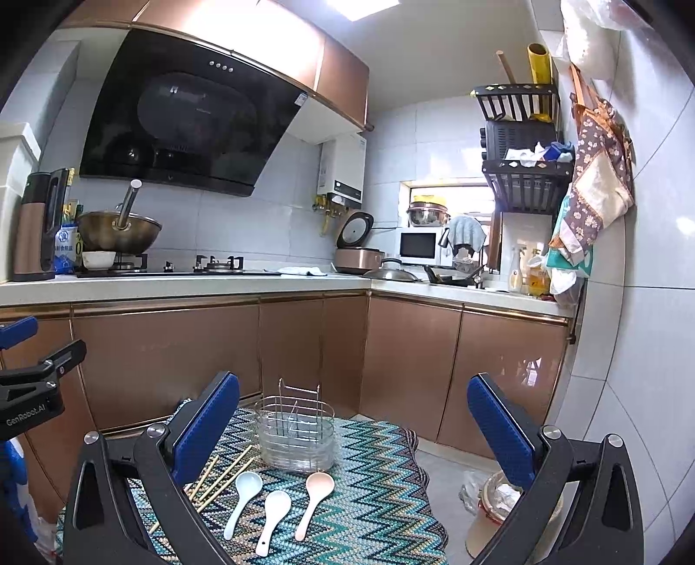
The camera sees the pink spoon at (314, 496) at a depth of 0.36 metres.
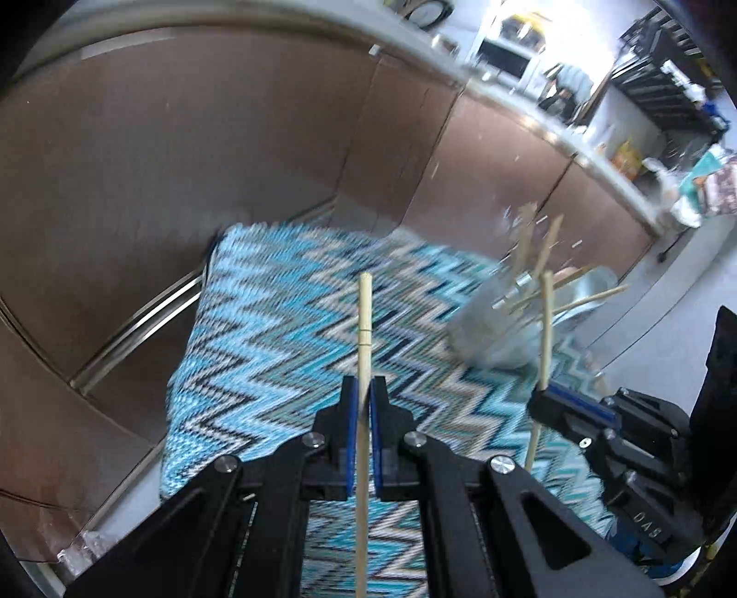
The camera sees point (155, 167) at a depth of 0.19 metres.
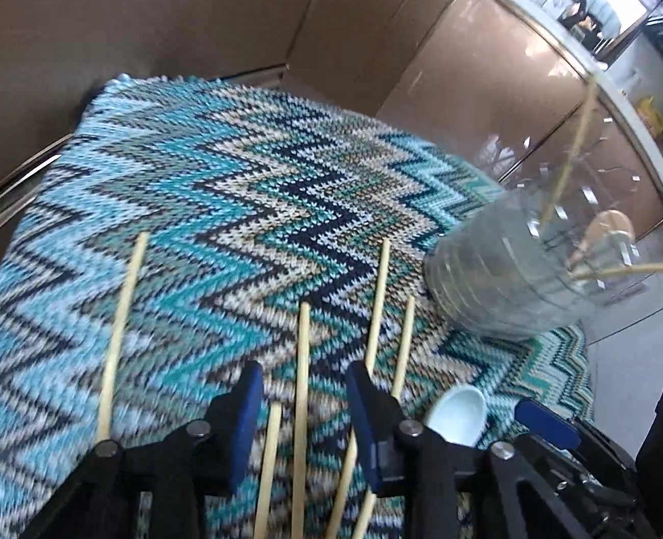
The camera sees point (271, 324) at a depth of 0.16 metres.
